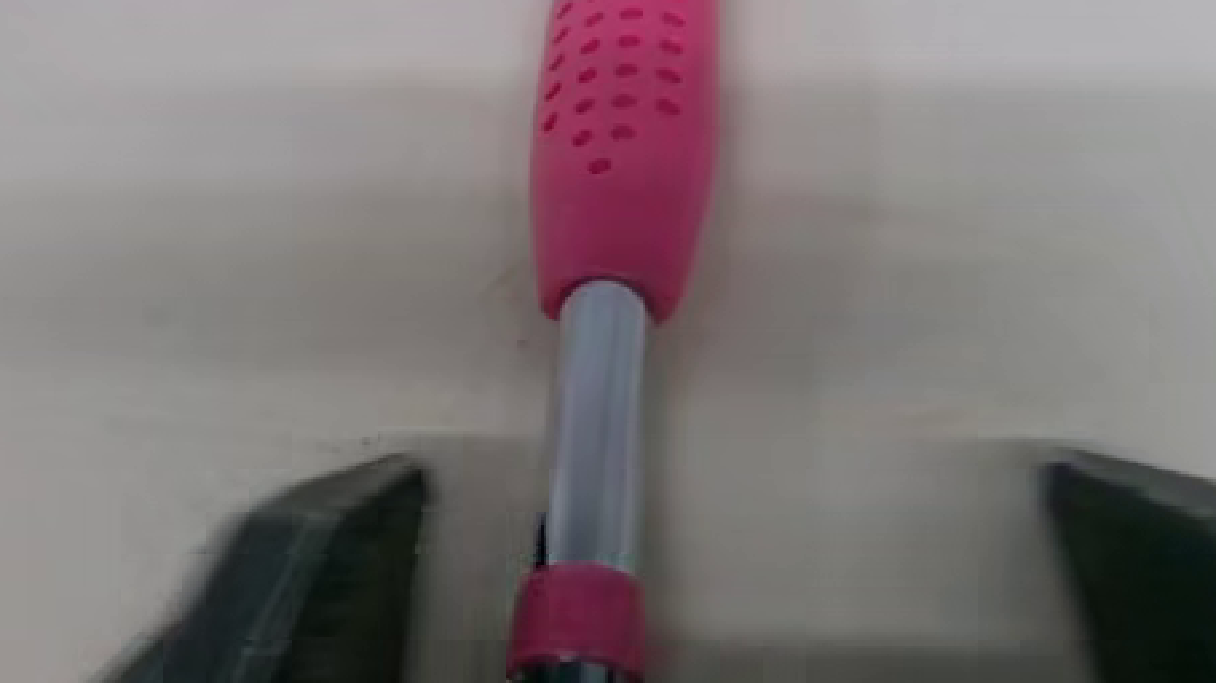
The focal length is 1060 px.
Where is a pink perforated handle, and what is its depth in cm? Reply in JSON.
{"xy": [625, 119], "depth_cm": 11.4}
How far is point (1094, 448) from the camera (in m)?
0.110
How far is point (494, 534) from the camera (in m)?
0.108
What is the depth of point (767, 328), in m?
0.120
